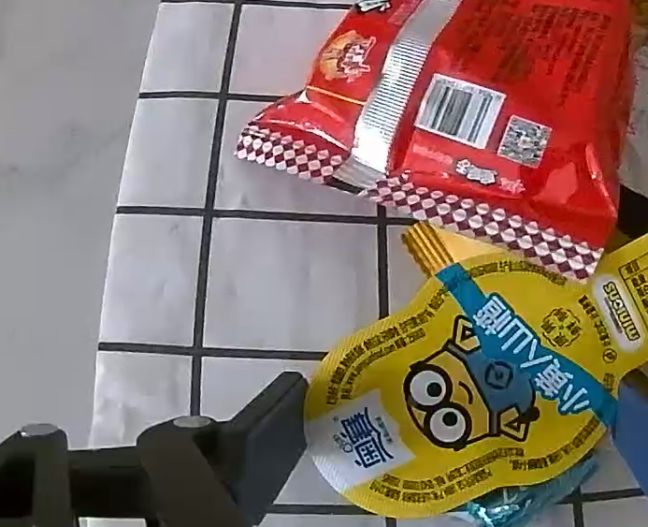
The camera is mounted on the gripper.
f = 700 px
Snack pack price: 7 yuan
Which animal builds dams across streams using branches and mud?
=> The beaver
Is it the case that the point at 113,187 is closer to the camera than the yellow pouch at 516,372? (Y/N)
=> N
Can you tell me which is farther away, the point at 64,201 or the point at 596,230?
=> the point at 64,201
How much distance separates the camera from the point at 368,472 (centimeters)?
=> 14.3 centimetres
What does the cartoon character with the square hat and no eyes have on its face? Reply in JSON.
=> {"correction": "The cartoon character does have eyes", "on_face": "big round eyes with goggle-like rims"}
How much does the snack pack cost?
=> The snack pack costs 7 yuan.
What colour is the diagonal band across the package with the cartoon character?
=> The diagonal band is blue.
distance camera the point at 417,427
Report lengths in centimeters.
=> 14.3 centimetres
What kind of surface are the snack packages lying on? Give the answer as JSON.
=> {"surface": "white cloth or sheet with a black grid pattern"}
